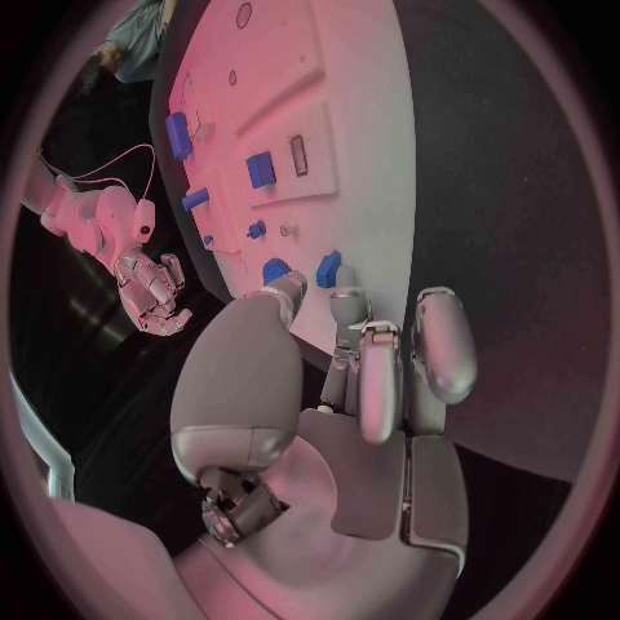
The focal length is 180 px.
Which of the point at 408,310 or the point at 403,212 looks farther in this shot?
the point at 408,310

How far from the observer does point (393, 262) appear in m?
0.117

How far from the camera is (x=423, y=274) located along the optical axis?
10.9cm

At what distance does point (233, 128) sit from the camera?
0.411 feet

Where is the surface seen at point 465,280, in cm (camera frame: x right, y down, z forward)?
(10.4, -1.6, 9.1)

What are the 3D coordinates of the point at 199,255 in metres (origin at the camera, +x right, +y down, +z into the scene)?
(-0.322, -0.124, 0.422)

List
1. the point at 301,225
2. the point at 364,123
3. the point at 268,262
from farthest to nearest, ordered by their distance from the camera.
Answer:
the point at 268,262, the point at 301,225, the point at 364,123

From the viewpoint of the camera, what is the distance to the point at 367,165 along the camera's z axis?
93mm

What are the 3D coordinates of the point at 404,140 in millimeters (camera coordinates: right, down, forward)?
(52, -77, 73)

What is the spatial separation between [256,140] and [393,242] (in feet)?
0.440

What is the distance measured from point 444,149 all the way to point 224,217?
251mm

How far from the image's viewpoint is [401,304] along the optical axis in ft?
0.425

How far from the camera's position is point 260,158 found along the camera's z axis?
0.380ft

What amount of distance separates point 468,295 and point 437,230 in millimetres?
44

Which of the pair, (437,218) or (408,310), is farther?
(408,310)

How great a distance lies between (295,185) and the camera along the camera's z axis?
125mm

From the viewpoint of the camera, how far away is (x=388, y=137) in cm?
7.7

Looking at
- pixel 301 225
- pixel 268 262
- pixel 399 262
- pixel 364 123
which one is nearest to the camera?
pixel 364 123

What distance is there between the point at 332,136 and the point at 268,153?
5.8 centimetres

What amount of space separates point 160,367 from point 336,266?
1181 mm

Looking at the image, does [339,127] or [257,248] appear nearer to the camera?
[339,127]

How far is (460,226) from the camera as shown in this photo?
79 millimetres

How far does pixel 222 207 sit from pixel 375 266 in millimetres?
209
